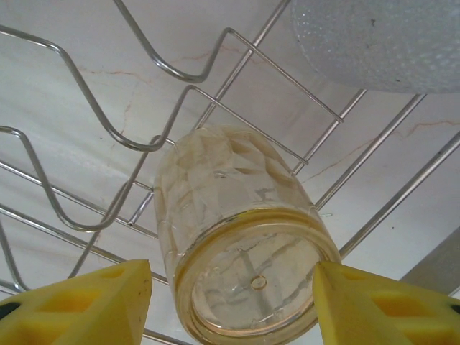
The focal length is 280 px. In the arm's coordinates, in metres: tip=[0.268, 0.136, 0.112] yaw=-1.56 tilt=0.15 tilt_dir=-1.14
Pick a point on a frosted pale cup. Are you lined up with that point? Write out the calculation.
Frosted pale cup: at (381, 36)
Going straight down, the gripper lands at: (232, 273)
Offset right in the image: about 0.047 m
Offset up in the image: about 0.072 m
Image right, in the arm's axes = (cos(yaw), sin(yaw)) = (cos(-1.56), sin(-1.56)) = (0.011, -1.000)
Image up, in the arm's axes = (-sin(yaw), cos(yaw)) = (1.000, 0.011)
Move = offset right * image right + offset up * image up = 0.047 * (0.011, -1.000) + 0.072 * (1.000, 0.011) = (0.073, -0.046) m
Target = tip + move = (0.268, 0.136) + (0.073, -0.046) = (0.341, 0.090) m
Distance to move = sqrt(0.073^2 + (-0.046)^2) = 0.086 m
Lined up (within 0.02 m)? 0.086 >= 0.02, so no
